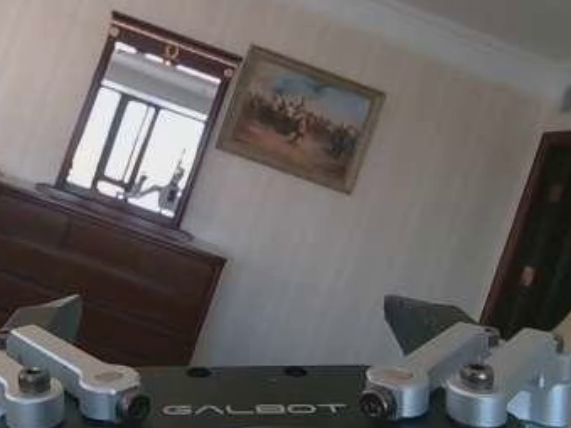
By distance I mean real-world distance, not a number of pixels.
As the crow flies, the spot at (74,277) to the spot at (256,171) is 4 feet.
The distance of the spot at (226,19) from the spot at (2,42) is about 4 feet.
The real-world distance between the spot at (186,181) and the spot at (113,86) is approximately 2 feet.
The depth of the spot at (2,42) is 11 feet.
